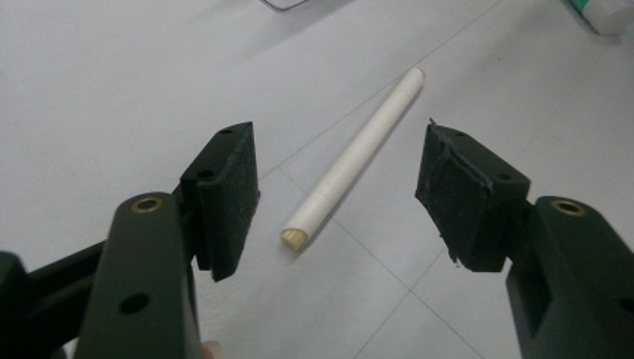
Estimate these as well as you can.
Which of the point at (556, 278) and the white pen seen at (358, 153) is at the front, depth-wise? Tell me briefly.
=> It looks like the point at (556, 278) is nearer.
distance camera the point at (534, 105)
Tell me briefly.
=> Depth: 0.218 m.
Hey, which is nearer the camera, the point at (145, 160) or the point at (284, 272)? Tell me briefly.
=> It looks like the point at (284, 272) is nearer.
Depth of the point at (332, 214) from the viewer? Tell me briefly.
=> Looks like 0.167 m.
Estimate the distance between the camera and the point at (545, 62). Tell me briefly.
=> Roughly 0.244 m from the viewpoint.
Find the distance between the point at (462, 192) and the camera. Tell me briefly.
=> Around 0.087 m.
